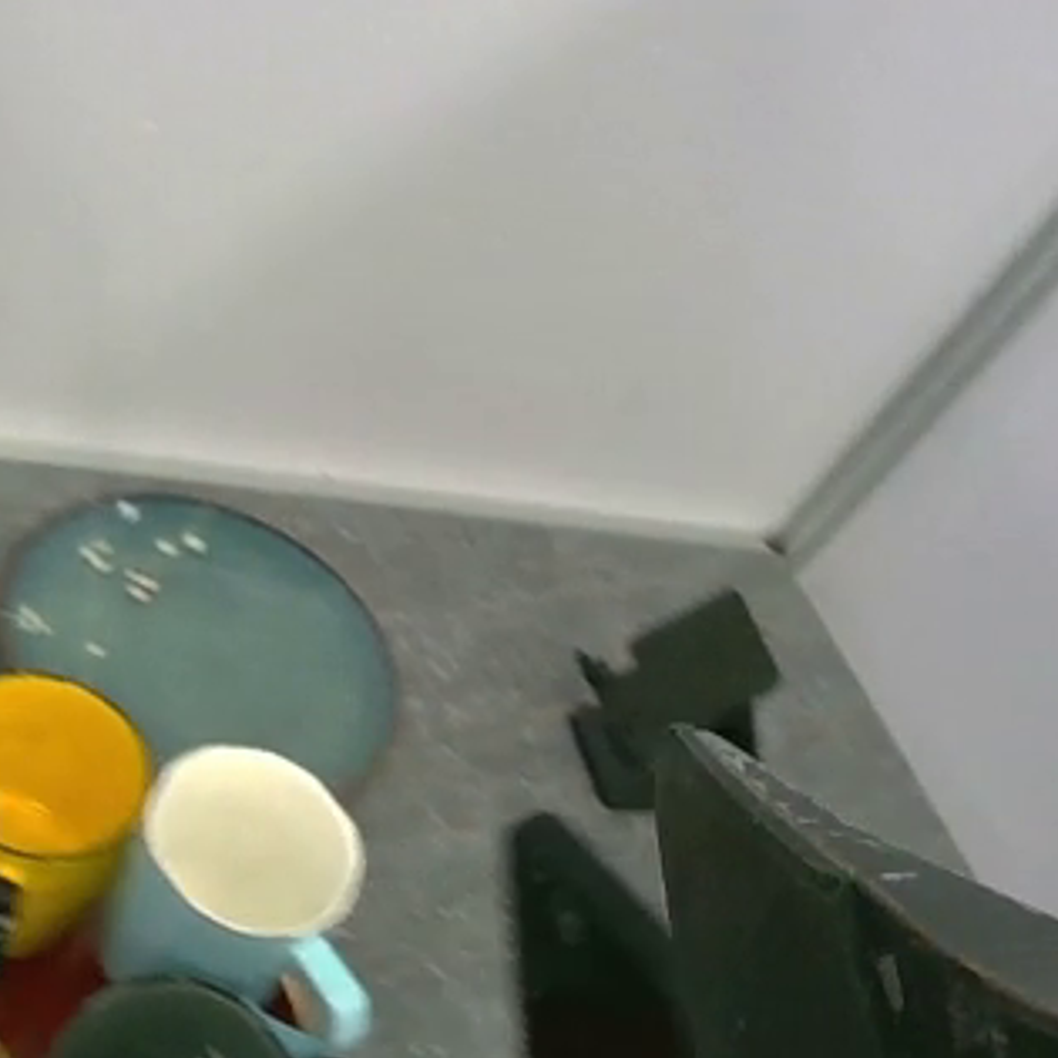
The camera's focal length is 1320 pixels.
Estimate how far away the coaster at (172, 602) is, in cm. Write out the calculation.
Physical size ≈ 21.0 cm
Edges: (39, 528), (381, 754)
Size in pixels = √((381 − 39)² + (754 − 528)²) = 410 px
Depth = focal length × physical size / size in pixels = 1320 × 21.0 / 410 = 67.6 cm
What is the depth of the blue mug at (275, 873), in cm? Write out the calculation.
Physical size ≈ 8.8 cm
Edges: (225, 990), (317, 777)
Size in pixels = √((317 − 225)² + (990 − 777)²) = 232 px
Depth = focal length × physical size / size in pixels = 1320 × 8.8 / 232 = 50.1 cm
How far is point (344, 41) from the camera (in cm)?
64.4
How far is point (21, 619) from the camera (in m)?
0.64
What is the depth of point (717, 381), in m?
0.89
